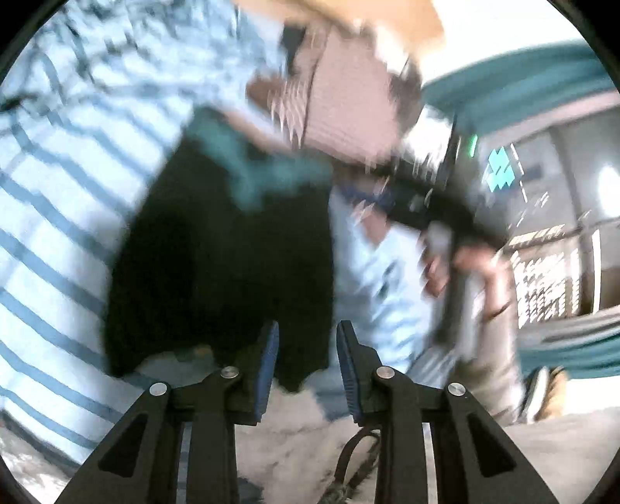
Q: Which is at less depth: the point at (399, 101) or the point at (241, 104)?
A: the point at (241, 104)
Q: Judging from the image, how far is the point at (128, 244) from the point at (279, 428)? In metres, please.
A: approx. 0.222 m
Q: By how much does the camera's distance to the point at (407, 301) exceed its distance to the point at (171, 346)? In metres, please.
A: approx. 0.249 m
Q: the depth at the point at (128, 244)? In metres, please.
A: approx. 0.155 m
